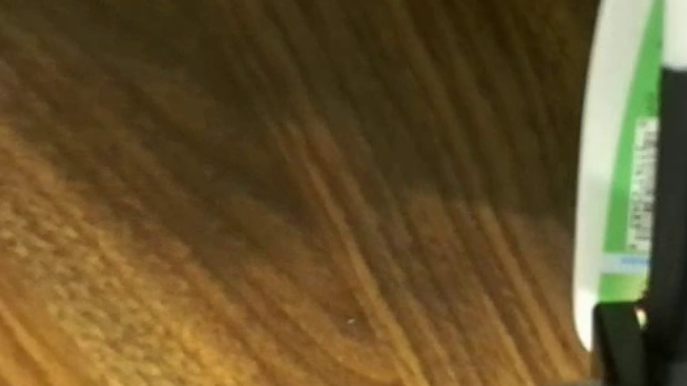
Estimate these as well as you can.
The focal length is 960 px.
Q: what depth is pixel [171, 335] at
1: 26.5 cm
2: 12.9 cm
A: 1
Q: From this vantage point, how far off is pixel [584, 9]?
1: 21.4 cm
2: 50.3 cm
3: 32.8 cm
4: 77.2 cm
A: 1
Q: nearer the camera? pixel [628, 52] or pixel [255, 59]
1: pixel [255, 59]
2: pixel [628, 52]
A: 2
